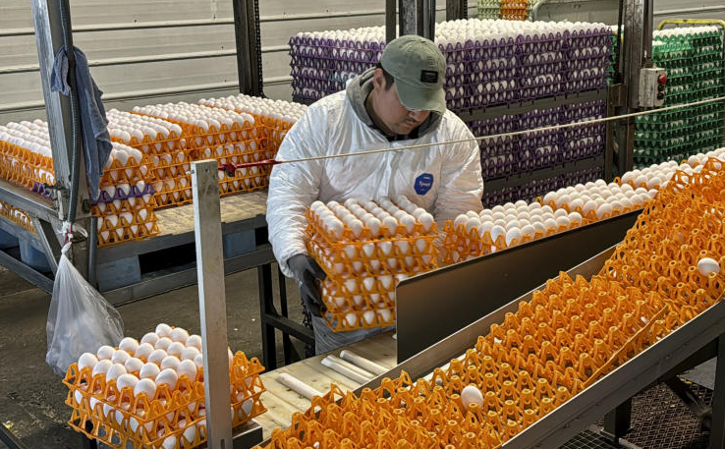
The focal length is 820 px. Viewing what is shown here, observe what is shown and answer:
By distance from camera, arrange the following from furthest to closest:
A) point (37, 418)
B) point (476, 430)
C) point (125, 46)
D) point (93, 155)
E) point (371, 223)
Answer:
point (125, 46), point (37, 418), point (93, 155), point (371, 223), point (476, 430)

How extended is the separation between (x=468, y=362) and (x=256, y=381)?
1.95 feet

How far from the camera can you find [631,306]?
242 cm

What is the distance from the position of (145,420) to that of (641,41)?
205 inches

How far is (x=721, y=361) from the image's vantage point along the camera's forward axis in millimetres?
3129

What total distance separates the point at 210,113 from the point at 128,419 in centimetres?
287

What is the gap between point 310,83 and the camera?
18.7 ft

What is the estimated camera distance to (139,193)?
3995 mm

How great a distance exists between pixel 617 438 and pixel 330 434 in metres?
2.12

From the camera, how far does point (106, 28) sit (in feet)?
24.6

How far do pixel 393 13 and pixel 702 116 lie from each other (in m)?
4.29

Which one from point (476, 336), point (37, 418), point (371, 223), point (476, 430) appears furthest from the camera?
point (37, 418)

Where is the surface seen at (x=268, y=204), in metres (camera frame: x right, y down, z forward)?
(-0.41, -0.09, 3.63)

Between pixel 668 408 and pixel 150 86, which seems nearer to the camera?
pixel 668 408

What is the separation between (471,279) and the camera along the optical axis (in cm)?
276

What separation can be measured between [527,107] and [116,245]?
3.11 meters

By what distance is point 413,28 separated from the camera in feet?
14.6

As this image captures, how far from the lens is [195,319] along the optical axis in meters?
6.79

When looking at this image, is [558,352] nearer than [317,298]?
Yes

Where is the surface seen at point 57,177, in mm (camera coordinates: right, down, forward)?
(-1339, -208, 3658)

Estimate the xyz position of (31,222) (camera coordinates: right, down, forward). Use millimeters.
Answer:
(-1598, -11, 4040)

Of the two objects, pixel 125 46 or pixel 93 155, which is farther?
pixel 125 46

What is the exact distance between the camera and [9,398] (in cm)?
552
